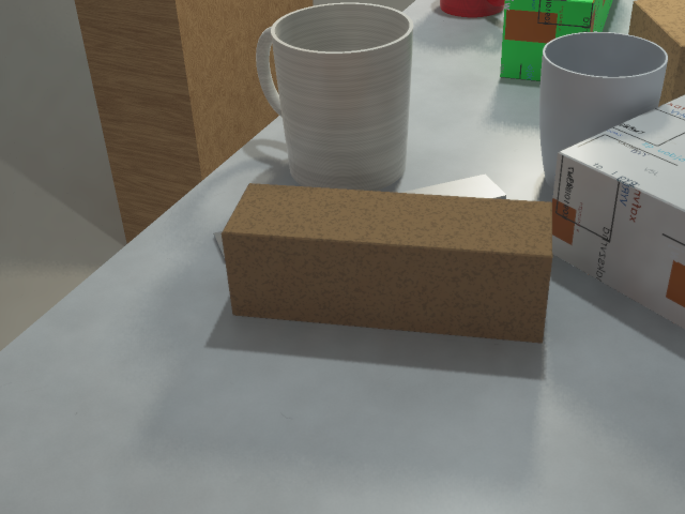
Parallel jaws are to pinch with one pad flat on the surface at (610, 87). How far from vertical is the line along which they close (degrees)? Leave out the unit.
90
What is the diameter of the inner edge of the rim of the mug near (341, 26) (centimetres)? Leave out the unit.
9
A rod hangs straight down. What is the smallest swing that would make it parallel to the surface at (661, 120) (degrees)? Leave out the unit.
90
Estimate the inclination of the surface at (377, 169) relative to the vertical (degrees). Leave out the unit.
3
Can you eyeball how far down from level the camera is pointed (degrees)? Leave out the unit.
35
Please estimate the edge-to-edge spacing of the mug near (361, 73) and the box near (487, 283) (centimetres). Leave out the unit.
8
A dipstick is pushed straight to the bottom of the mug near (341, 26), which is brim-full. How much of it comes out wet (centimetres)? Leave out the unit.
10
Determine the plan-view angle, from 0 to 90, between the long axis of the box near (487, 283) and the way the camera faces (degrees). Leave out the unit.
78
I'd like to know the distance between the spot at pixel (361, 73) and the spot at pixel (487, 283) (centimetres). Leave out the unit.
17
